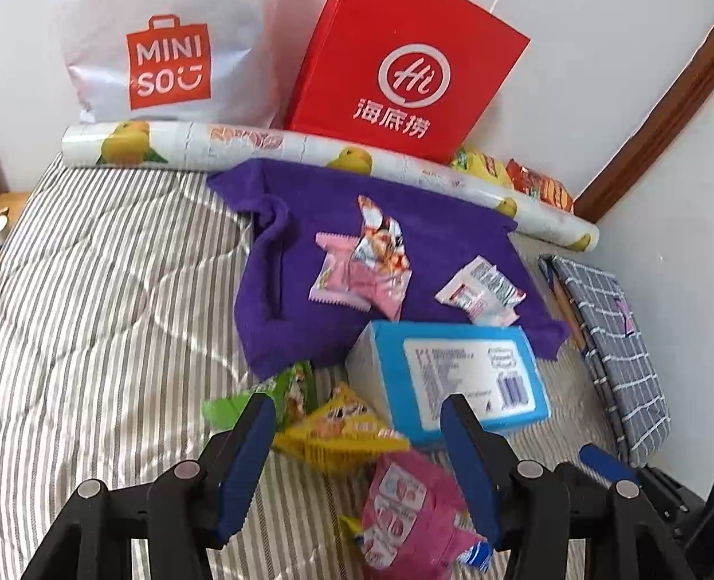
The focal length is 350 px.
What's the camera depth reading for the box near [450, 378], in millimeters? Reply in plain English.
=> 229 mm, roughly.
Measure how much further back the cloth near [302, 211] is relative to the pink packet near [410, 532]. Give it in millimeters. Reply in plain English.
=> My estimate is 204 mm.
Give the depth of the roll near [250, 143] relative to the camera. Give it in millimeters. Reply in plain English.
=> I'd say 326 mm.
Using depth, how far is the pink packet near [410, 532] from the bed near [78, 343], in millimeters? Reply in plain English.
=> 254 mm
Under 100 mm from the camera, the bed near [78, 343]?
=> nope
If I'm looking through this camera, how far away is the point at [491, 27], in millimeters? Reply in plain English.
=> Around 294 mm.
